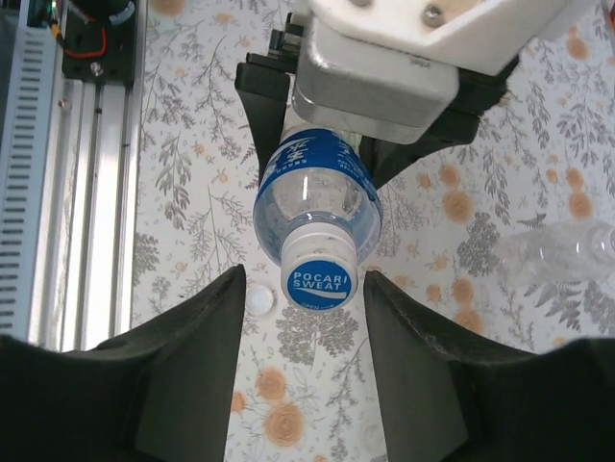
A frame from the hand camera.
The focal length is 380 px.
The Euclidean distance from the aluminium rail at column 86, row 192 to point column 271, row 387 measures 11 inches.
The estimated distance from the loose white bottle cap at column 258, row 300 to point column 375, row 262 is 6 inches.
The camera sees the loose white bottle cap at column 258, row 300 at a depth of 16 inches.
